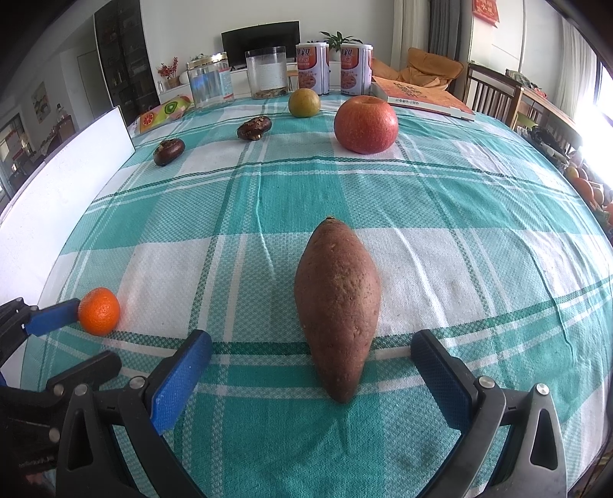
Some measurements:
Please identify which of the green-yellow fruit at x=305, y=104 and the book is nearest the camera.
The green-yellow fruit.
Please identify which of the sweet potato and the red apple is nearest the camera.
The sweet potato.
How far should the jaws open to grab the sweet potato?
~1.4 inches.
